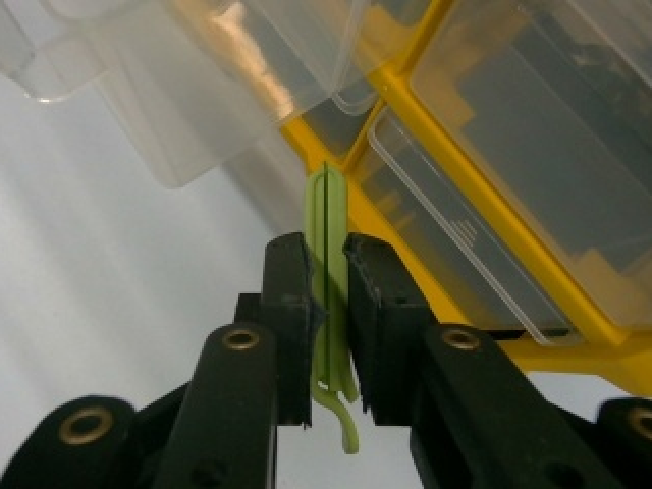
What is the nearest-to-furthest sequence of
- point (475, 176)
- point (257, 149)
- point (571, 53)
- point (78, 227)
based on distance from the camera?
point (571, 53) → point (475, 176) → point (78, 227) → point (257, 149)

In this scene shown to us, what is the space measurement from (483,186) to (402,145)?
0.122ft

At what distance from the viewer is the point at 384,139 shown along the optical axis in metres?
0.189

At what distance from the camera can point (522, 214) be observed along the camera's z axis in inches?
6.24

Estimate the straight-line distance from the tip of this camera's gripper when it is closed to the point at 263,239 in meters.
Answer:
0.158

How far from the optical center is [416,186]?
7.26 inches

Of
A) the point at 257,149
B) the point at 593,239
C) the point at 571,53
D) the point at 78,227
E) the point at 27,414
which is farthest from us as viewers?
the point at 257,149

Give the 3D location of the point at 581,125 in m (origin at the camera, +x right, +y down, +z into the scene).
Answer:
(0.070, -0.033, 0.127)

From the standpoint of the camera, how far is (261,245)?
0.265 meters

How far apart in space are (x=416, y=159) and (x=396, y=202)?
0.167ft

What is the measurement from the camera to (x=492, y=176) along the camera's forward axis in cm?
15.8

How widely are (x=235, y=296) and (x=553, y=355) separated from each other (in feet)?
0.525

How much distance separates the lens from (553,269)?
16.0cm

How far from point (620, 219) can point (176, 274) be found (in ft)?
0.687

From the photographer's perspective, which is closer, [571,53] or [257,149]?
[571,53]

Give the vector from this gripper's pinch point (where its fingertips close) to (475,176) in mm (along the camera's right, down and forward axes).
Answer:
(54, -31, 52)

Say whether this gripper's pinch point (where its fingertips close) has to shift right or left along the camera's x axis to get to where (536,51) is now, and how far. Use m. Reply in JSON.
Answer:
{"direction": "right", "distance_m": 0.058}

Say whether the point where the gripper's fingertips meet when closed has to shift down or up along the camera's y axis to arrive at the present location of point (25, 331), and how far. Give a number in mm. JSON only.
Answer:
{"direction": "down", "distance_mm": 41}

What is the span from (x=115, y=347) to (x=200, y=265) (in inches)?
2.55

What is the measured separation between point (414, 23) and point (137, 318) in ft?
0.657

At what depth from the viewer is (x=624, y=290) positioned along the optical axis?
0.474 ft

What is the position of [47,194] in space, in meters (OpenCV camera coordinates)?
(-0.165, -0.030, 0.249)

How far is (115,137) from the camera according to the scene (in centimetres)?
26.6

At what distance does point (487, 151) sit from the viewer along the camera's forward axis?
154 millimetres

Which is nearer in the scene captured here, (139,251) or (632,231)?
(632,231)

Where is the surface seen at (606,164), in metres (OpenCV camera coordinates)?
(0.077, -0.022, 0.128)
